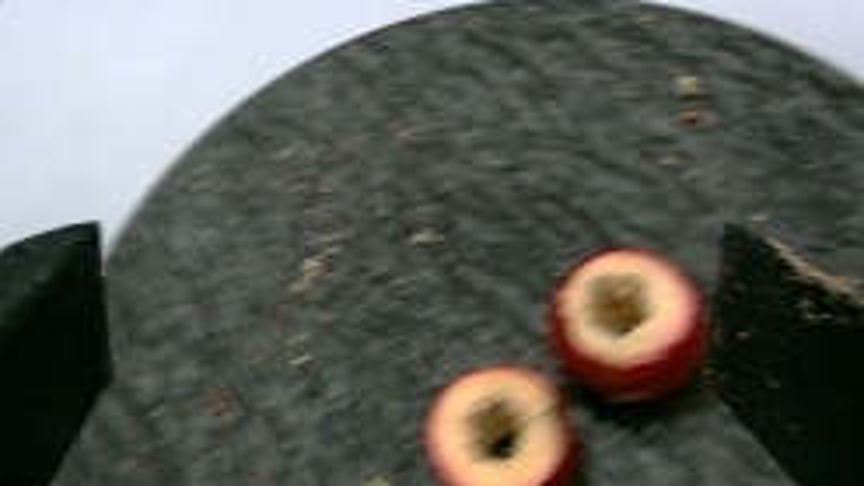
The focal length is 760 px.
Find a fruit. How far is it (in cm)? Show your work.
Position in the image: (627, 312)
Edges: (627, 249), (627, 400)
Size in the image = 400 - 249 = 151 px
True size ~ 3.0 cm
Distance from the camera = focal length * true size / size in the image = 760 * 3.0 / 151 = 15.1 cm
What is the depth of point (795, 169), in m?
0.16
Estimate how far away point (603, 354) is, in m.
0.14
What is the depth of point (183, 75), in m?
0.29
